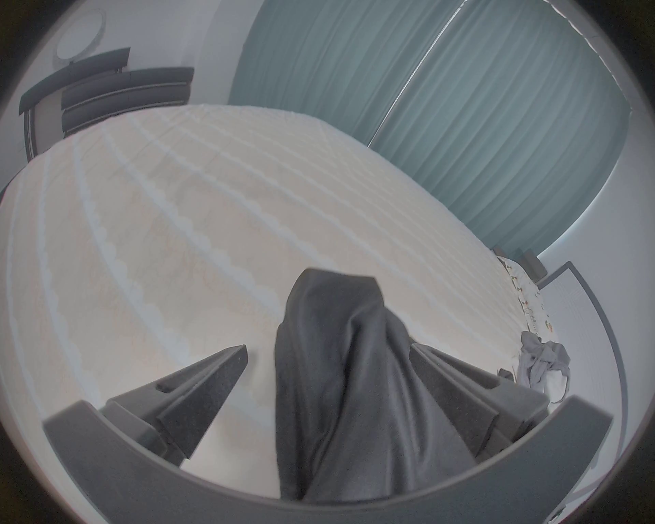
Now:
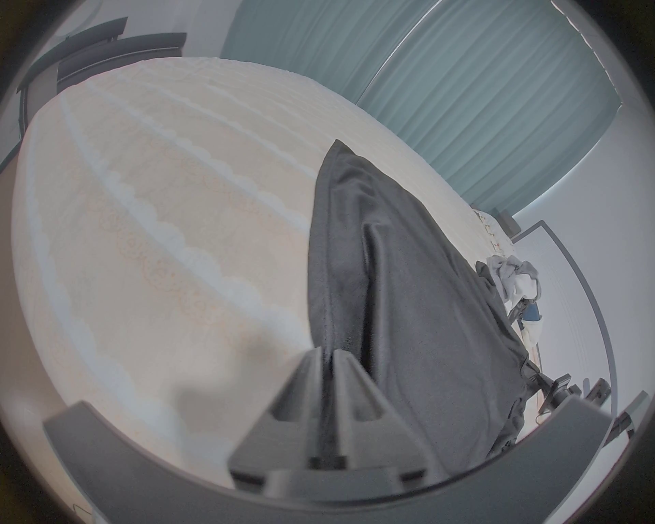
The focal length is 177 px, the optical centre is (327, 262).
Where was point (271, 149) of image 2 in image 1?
hidden
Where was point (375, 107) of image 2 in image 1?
[390, 146]
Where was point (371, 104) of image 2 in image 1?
[385, 143]
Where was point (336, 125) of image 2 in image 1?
[342, 215]
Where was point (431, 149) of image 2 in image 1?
[450, 190]
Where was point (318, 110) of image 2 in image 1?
[319, 183]
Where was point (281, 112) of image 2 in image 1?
[247, 225]
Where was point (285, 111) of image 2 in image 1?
[256, 217]
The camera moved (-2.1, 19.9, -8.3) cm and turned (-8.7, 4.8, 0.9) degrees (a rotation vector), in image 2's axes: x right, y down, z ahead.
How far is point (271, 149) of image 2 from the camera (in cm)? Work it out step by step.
Match in image 1: hidden, so can't triangulate
Depth ≈ 17.5 cm
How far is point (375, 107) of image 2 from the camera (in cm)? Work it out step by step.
Match in image 1: (390, 146)
Lens distortion: too large to triangulate
Depth ≈ 110.9 cm
